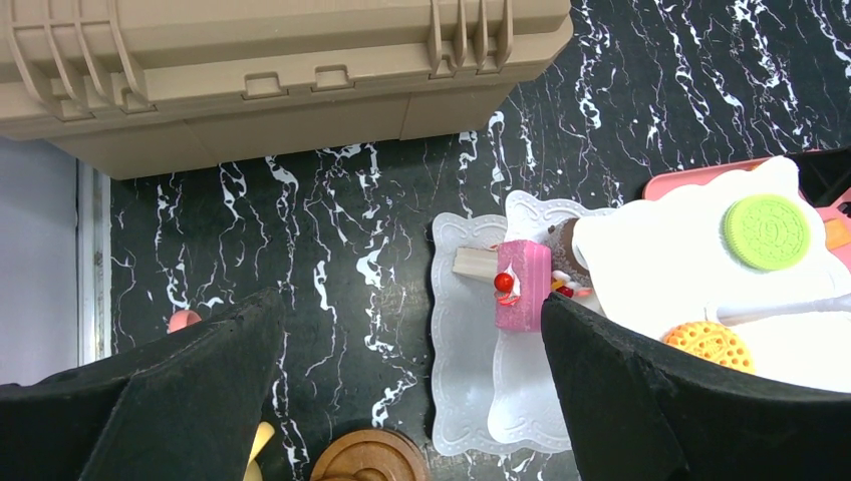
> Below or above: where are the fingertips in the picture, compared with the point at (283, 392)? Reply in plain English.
In the picture, the fingertips are above the point at (283, 392).
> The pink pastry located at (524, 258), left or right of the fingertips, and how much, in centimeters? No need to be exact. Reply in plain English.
The arm's lateral step to align the jaws with the pink pastry located at (524, 258) is 8 centimeters to the right.
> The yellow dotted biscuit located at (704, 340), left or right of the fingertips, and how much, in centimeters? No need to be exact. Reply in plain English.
The arm's lateral step to align the jaws with the yellow dotted biscuit located at (704, 340) is 15 centimeters to the right.
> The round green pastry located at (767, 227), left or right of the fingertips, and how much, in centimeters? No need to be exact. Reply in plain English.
The arm's lateral step to align the jaws with the round green pastry located at (767, 227) is 20 centimeters to the right.
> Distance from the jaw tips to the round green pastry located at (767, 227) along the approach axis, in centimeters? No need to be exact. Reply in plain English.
Measured along the approach axis, the fingertips are short of the round green pastry located at (767, 227) by 8 centimeters.
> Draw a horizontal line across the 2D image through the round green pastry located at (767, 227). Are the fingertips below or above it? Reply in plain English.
The fingertips appear below the round green pastry located at (767, 227) in the 2D image.
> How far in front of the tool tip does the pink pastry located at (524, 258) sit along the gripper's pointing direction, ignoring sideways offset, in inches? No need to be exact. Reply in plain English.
The forward distance from the fingertips along the tool axis to the pink pastry located at (524, 258) is 4 inches.
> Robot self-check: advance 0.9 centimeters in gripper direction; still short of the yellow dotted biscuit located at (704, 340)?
yep
